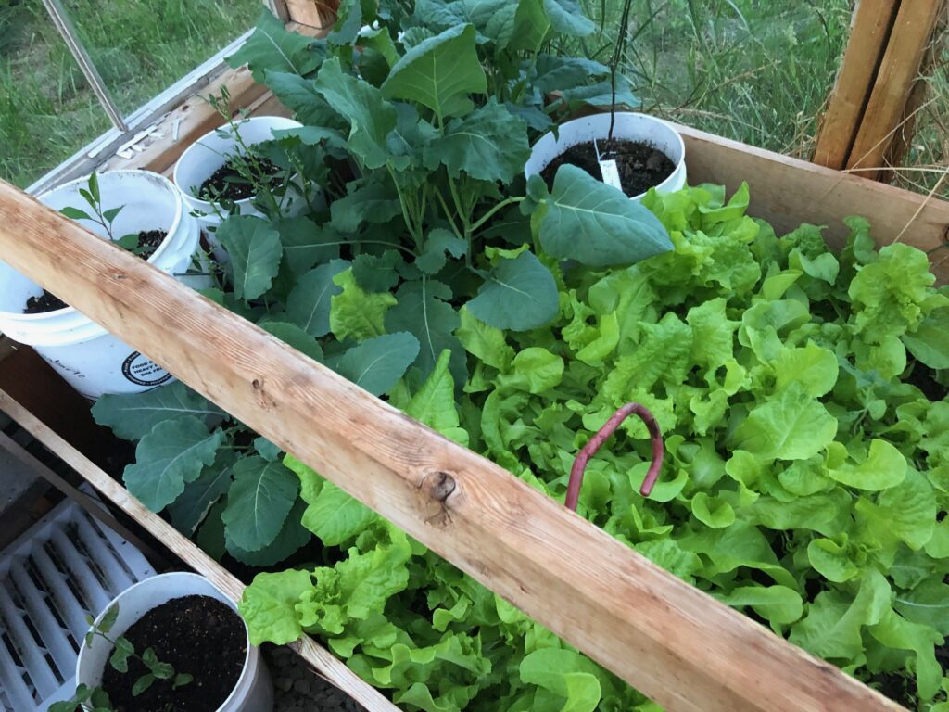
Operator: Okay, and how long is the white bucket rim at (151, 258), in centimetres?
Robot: 31.4 cm
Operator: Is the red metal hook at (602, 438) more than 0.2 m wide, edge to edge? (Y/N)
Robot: N
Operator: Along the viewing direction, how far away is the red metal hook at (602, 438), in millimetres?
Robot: 1054 mm
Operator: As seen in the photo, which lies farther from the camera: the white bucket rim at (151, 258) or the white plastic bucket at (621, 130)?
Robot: the white plastic bucket
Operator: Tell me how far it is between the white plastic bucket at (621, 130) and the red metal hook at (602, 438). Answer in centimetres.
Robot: 92.7 cm
